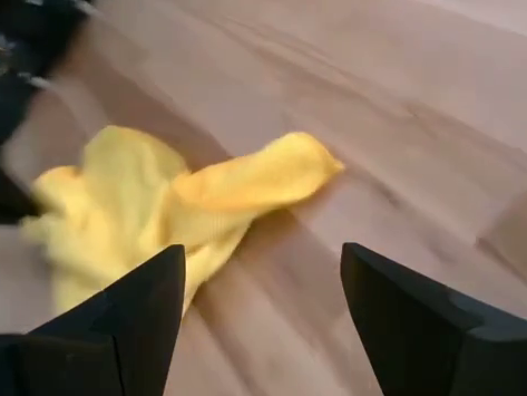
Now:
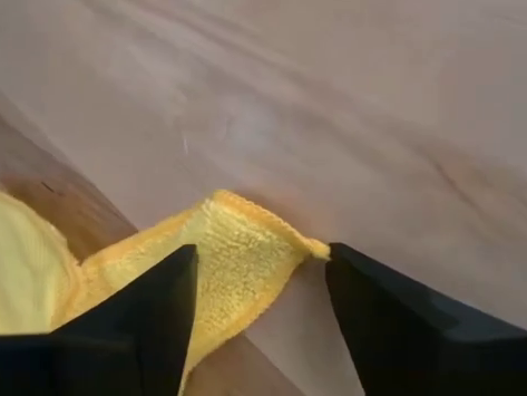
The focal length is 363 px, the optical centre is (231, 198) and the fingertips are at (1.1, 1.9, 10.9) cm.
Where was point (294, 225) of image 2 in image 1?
[329, 151]
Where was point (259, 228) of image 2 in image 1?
[310, 151]
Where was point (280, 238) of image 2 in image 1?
[320, 157]
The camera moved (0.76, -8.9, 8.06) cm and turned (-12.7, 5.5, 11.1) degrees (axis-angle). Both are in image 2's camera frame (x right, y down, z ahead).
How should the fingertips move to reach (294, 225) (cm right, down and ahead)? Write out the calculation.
Same point in image 1: (329, 151)
Lens distortion: small
Corrected for the turn = (329, 151) rotated by (12.7, -5.5, -11.1) degrees = (278, 52)
Parallax in y = 52 − 225 = -173 px
Pixels from centre = 52 − 198 = -146 px
Depth = (focal length × move down − pixels from centre × move ahead) / parallax = (363 × (-8.9) − (-146) × 8.06) / (-173) = (-3230.7 − (-1176.76)) / (-173) = -2053.94 / (-173) = 11.9 cm
Right of the camera = (x − centre x) × depth / focal length = (294 − 231) × 11.9 / 363 = 2.1 cm
Down from the camera = (y − centre y) × depth / focal length = (225 − 198) × 11.9 / 363 = 0.9 cm
Offset = (right, down, depth) − fingertips = (2.1, 0.9, 11.9) − (1.1, 1.9, 10.9) = (1.0, -1.0, 1.0) cm
If I closed now, would that point be between the fingertips? maybe
